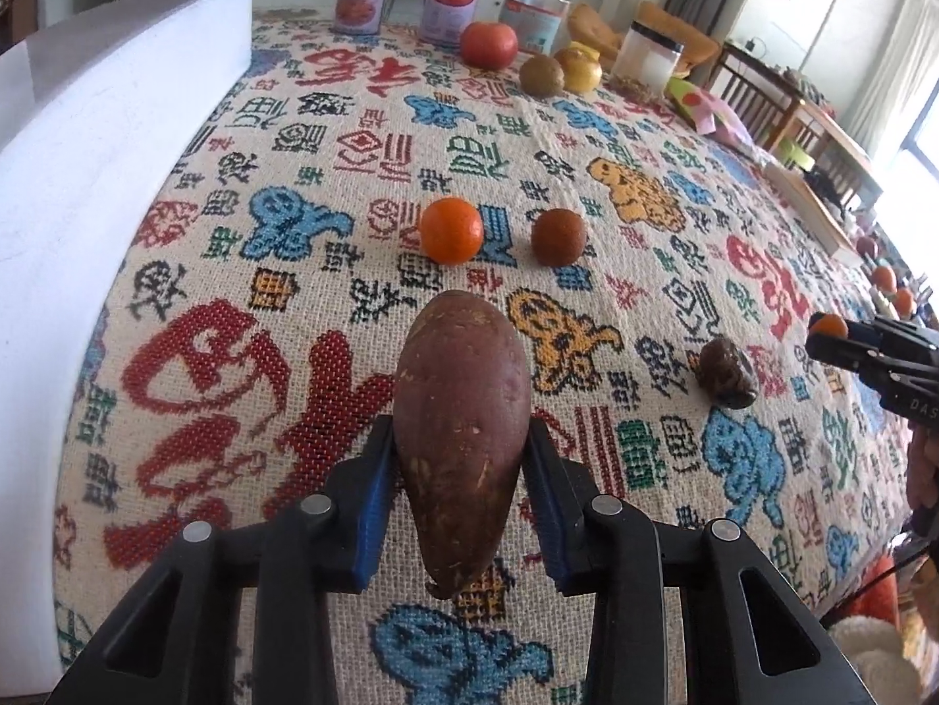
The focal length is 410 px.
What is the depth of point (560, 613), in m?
0.117
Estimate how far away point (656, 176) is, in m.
0.337
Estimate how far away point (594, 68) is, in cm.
39.9
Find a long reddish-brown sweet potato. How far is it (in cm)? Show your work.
Location: (464, 412)
Edges: (395, 445), (525, 445)
Span in the image = 525 − 395 = 130 px
Real span ≈ 3.3 cm
Depth = focal length × real span / span in the image = 410 × 3.3 / 130 = 10.4 cm
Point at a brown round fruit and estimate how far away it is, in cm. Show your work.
Location: (559, 238)
Edges: (559, 208), (559, 267)
Span in the image = 267 − 208 = 59 px
Real span ≈ 3.2 cm
Depth = focal length × real span / span in the image = 410 × 3.2 / 59 = 22.2 cm
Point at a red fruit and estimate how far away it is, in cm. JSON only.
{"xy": [488, 45], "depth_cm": 37.5}
